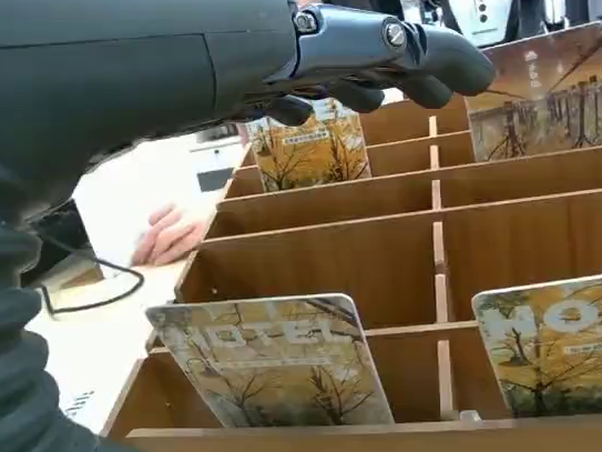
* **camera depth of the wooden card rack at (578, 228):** 0.16 m
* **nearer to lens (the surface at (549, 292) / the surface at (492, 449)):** the surface at (549, 292)
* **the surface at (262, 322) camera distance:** 0.12 m
